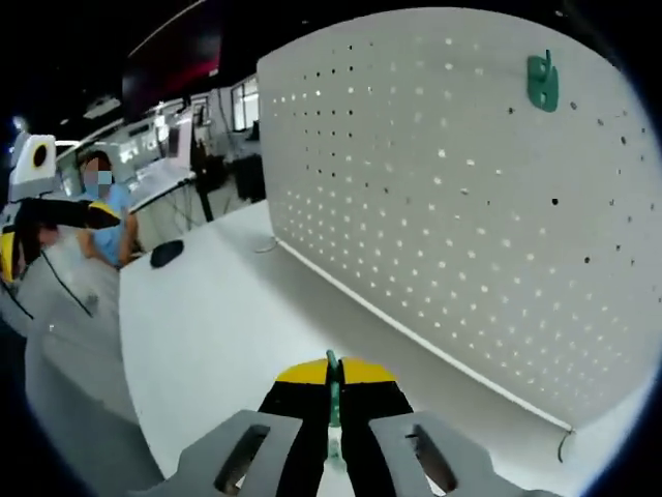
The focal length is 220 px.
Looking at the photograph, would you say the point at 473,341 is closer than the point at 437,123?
No

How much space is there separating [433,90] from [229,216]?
0.584 m

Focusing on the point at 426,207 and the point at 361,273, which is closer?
the point at 426,207

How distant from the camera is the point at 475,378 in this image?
21.1cm

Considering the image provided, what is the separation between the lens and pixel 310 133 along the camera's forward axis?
249mm

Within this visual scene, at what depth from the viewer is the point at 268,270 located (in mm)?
387

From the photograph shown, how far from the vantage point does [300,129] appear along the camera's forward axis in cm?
26.0

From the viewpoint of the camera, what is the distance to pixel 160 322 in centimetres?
27.2

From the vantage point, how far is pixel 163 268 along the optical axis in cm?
38.4

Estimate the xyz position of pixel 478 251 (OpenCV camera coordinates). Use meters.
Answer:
(0.127, -0.005, 0.165)

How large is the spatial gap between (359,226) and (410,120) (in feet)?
0.458

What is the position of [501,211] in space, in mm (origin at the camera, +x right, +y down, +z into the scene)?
(132, -36, 135)

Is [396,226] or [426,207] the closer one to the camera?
[426,207]

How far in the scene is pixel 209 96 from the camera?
3.387 m

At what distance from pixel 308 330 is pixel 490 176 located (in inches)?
10.84

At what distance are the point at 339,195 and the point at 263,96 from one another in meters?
0.231

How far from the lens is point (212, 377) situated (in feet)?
0.714

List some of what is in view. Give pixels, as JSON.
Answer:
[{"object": "seated person", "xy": [108, 242]}]
